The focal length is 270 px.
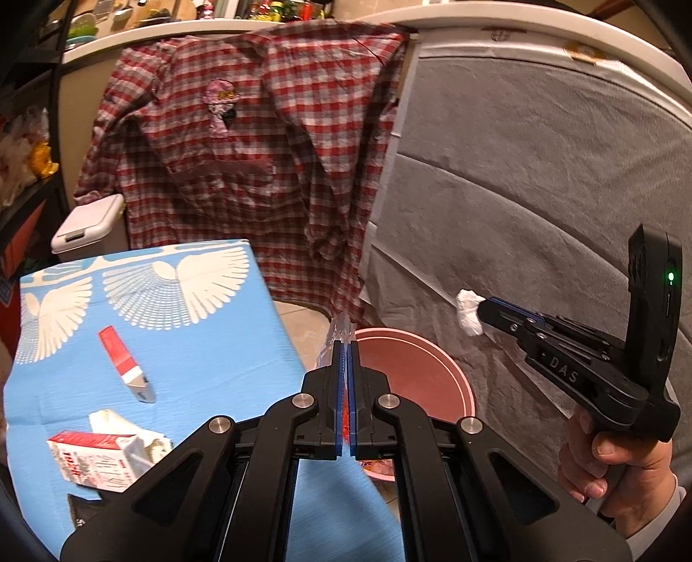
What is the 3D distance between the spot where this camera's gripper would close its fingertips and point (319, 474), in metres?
0.16

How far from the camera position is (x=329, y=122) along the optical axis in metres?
0.45

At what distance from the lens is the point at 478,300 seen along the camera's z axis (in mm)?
203

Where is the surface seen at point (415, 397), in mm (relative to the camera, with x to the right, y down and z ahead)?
(135, 226, 473)

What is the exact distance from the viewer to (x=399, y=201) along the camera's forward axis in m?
0.47

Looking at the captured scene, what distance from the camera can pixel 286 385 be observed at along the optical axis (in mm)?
273

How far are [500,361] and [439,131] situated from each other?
36.8 centimetres

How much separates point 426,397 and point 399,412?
43.4 centimetres

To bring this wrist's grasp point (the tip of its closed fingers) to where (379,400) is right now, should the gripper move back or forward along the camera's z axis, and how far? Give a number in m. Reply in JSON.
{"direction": "back", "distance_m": 0.053}

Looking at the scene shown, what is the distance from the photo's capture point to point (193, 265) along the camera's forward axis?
39.9 centimetres

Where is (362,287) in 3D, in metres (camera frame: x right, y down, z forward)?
(0.036, 0.013, 0.629)

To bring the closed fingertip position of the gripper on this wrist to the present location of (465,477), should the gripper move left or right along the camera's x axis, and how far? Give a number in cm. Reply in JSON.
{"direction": "right", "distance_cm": 3.1}

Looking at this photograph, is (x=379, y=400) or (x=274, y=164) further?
(x=274, y=164)

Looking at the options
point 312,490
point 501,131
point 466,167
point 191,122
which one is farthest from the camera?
point 191,122

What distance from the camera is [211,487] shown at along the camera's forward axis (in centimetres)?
4.2

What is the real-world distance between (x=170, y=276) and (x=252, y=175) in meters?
0.33

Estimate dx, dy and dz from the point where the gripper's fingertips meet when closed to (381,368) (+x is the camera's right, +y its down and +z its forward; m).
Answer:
(0.066, 0.129, 0.352)

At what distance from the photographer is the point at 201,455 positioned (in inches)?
2.07

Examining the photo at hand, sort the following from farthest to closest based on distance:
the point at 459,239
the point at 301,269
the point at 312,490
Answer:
the point at 301,269
the point at 459,239
the point at 312,490

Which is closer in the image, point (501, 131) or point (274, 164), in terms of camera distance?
point (501, 131)

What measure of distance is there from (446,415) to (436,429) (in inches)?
15.31

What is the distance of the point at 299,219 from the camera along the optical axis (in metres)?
0.67

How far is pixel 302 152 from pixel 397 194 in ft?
0.72

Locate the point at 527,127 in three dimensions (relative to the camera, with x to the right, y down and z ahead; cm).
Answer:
(22.7, -19.3, 23.4)

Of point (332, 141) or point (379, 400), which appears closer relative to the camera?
point (379, 400)

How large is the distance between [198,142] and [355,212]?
1.492ft

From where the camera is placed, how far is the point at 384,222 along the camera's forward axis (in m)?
0.51
